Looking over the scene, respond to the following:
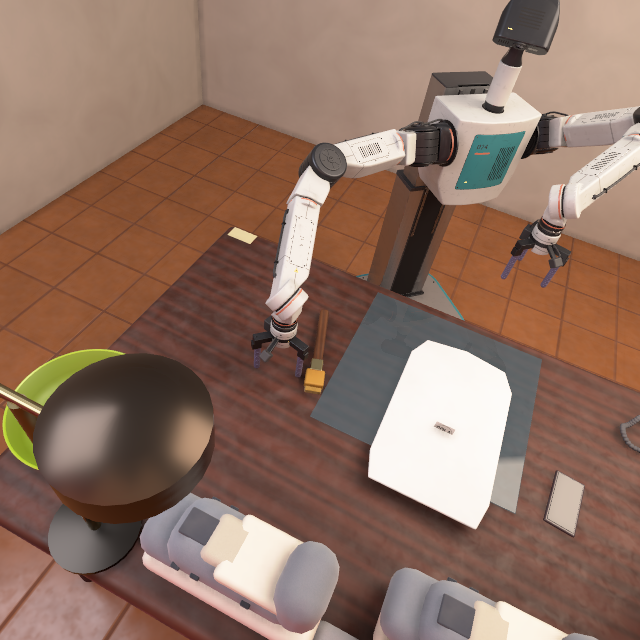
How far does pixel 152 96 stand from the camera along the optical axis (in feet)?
10.63

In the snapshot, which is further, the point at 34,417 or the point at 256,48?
the point at 256,48

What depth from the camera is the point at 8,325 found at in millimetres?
2216

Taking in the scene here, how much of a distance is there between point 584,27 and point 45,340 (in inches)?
120.82

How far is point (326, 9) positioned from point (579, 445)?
286.2 centimetres

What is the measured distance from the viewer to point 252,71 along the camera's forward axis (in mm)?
3444

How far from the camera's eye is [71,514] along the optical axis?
39.83 inches

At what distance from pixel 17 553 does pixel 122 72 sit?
8.572 feet

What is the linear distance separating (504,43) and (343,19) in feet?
6.58

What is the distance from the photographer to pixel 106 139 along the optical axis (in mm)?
3015

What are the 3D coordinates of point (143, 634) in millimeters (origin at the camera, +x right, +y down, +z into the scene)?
(-553, 985, 1525)

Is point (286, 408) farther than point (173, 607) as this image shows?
Yes

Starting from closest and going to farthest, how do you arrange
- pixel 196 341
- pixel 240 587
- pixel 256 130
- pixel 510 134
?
pixel 240 587 < pixel 196 341 < pixel 510 134 < pixel 256 130

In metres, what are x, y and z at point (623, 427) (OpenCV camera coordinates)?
(0.828, 0.293, 1.328)

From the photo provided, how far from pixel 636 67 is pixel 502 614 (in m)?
2.82

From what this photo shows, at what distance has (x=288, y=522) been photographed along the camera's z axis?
107.4cm

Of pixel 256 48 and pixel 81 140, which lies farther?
pixel 256 48

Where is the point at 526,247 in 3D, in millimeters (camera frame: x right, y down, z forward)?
(548, -193, 1293)

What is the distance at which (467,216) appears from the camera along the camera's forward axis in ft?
10.71

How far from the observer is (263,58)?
334.7 centimetres

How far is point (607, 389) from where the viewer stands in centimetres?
144.5

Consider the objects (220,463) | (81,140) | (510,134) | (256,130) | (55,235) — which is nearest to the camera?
(220,463)

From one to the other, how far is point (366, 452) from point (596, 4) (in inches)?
102.08
